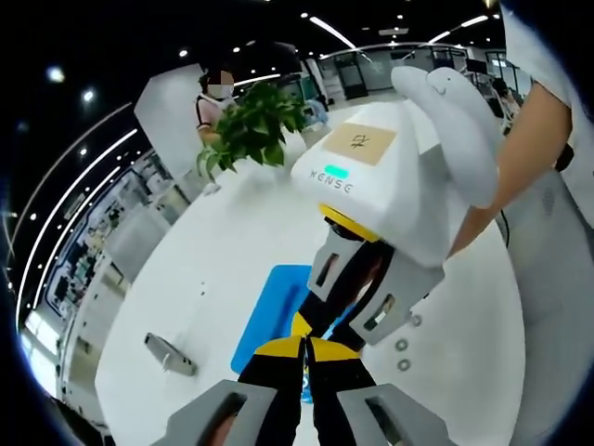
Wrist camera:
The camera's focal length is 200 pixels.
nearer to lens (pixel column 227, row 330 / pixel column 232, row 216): pixel column 227, row 330
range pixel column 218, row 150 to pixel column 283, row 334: 53.0 cm
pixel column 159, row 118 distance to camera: 191.4 cm
